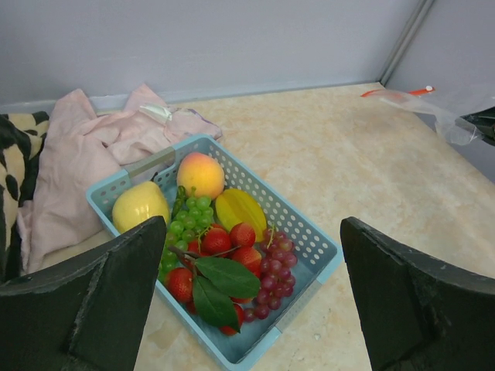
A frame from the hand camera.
Which way is the light-blue basket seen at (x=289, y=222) from the fingertips, left or right, and how far? Measure in metres.
Answer: right 0.054
Depth estimate for the yellow pear seen at (x=143, y=201), please. Measure in metres.
Answer: 0.408
How far in front of the tool tip does the light-blue basket sit along the gripper's axis, ignoring sideways offset? Measure in metres.
Answer: 0.167
